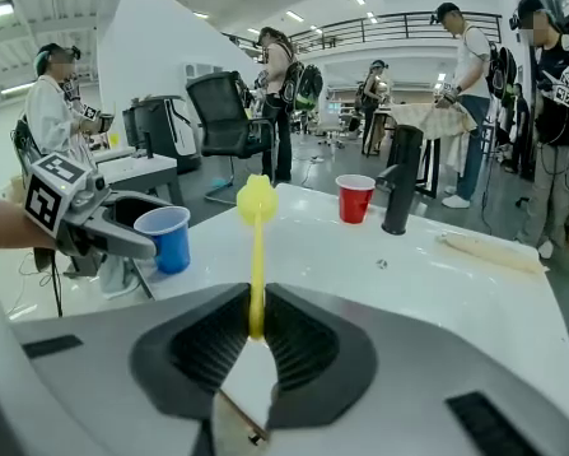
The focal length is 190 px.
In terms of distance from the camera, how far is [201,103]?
1.11 metres

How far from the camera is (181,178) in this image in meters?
2.05

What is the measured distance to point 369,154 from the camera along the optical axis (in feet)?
9.69

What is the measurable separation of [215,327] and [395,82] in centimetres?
599.6

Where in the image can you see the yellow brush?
[255,259]

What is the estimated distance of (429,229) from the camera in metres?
0.33

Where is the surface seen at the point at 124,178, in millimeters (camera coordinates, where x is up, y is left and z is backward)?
(204, 754, -698)

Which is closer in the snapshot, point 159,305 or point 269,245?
point 159,305

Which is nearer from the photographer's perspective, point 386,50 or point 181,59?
point 181,59

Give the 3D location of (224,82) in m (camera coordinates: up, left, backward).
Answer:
(0.891, 0.355, -0.924)

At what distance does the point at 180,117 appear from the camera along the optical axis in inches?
75.55

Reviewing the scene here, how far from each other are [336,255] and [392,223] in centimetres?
11.9

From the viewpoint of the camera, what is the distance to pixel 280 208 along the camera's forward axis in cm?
42.7

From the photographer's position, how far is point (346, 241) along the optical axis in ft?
1.09

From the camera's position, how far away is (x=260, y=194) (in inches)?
6.32

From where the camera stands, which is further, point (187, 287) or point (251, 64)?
point (251, 64)

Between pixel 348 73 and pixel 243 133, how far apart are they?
5048mm

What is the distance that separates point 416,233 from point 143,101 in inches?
102.33
